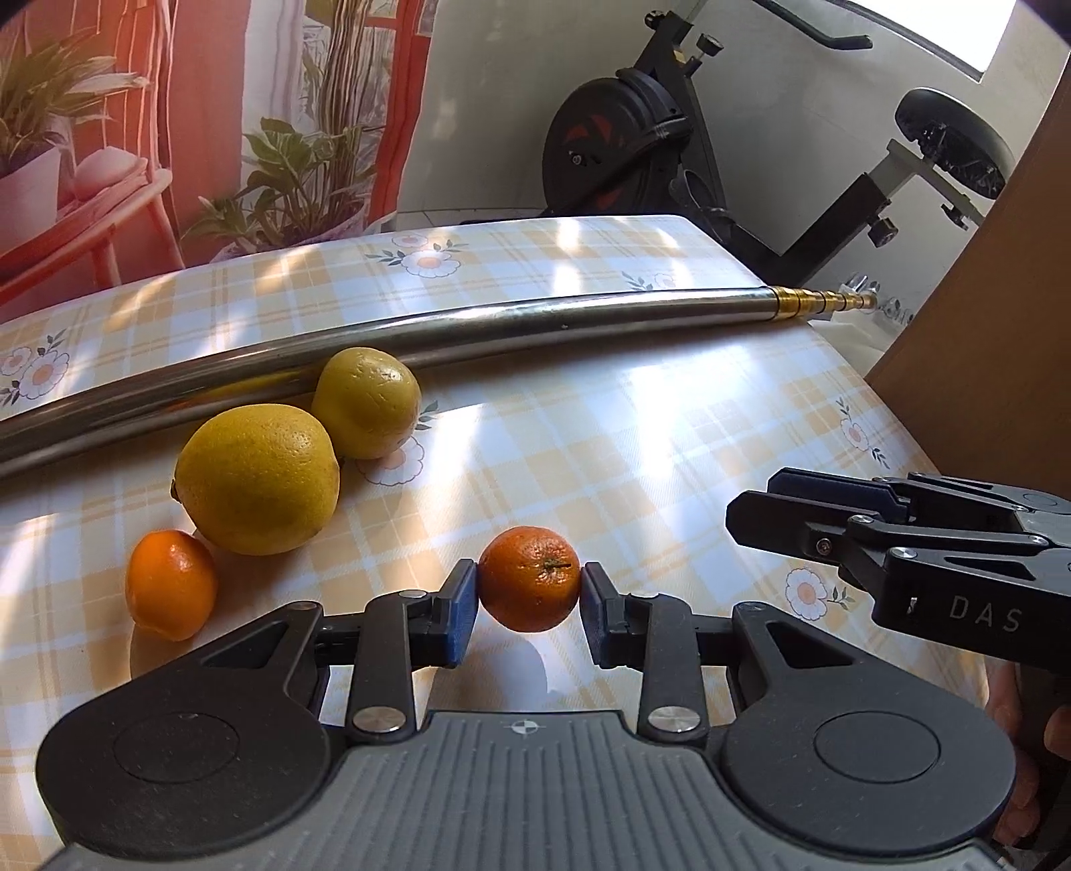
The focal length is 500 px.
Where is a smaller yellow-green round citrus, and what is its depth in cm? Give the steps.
Position in the image: (367, 403)
Endpoints: (320, 374), (408, 433)
Span in pixels = √((408 - 320)² + (433 - 374)²) = 106 px
Actual span ≈ 4.4 cm
Distance from the camera = focal length × actual span / span in pixels = 500 × 4.4 / 106 = 20.8 cm
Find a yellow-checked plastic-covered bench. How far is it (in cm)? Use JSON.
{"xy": [670, 470], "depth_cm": 25.7}
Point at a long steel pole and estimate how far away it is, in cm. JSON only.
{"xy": [536, 322], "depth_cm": 26.7}
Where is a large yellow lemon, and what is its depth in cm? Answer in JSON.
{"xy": [258, 480], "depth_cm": 14.9}
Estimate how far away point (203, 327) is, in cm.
24.1
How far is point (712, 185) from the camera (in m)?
0.836
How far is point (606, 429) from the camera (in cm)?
26.3
